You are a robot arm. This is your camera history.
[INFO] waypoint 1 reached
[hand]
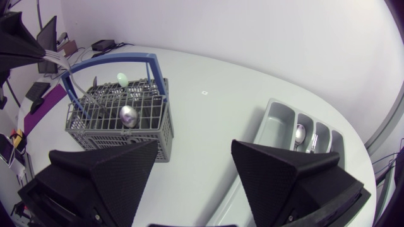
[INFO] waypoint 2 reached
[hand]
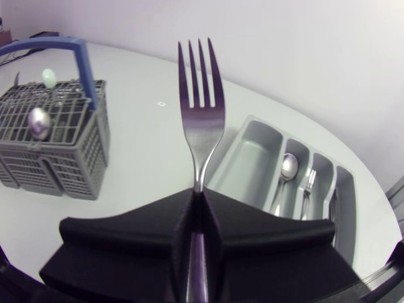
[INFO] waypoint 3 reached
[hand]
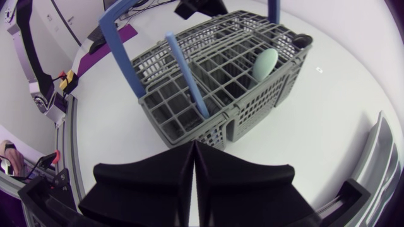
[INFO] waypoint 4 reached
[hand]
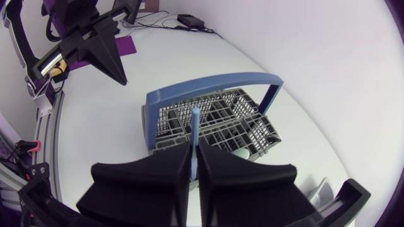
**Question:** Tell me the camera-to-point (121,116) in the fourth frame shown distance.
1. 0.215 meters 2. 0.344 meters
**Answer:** 2. 0.344 meters

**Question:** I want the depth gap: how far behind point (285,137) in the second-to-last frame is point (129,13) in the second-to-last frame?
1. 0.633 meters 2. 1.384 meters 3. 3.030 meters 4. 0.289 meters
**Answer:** 1. 0.633 meters

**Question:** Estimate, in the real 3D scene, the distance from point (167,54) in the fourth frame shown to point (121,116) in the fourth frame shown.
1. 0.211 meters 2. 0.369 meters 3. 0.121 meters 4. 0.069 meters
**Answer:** 2. 0.369 meters

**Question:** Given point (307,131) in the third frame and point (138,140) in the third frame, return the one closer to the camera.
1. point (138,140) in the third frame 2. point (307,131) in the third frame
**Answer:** 2. point (307,131) in the third frame

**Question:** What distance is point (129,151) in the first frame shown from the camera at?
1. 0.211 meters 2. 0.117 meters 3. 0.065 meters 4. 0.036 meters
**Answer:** 3. 0.065 meters

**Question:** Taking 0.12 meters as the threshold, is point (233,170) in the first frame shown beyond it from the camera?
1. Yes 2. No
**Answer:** 1. Yes

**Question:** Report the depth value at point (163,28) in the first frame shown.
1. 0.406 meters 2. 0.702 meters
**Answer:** 2. 0.702 meters

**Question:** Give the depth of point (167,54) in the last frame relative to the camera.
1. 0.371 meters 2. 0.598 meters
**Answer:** 2. 0.598 meters

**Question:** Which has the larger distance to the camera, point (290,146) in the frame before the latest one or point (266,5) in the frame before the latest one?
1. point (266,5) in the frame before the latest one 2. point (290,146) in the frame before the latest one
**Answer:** 1. point (266,5) in the frame before the latest one

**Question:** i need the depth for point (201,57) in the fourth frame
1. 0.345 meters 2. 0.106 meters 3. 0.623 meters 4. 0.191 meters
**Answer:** 3. 0.623 meters

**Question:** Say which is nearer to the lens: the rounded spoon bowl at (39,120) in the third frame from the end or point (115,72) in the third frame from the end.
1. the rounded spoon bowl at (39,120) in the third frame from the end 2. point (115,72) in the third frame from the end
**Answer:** 1. the rounded spoon bowl at (39,120) in the third frame from the end

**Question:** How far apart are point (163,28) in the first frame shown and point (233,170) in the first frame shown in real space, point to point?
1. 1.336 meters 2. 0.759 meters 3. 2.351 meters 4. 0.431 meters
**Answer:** 2. 0.759 meters

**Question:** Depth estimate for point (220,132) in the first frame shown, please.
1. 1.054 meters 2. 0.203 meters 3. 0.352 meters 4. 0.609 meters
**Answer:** 3. 0.352 meters

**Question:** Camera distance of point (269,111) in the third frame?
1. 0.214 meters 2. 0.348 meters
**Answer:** 1. 0.214 meters

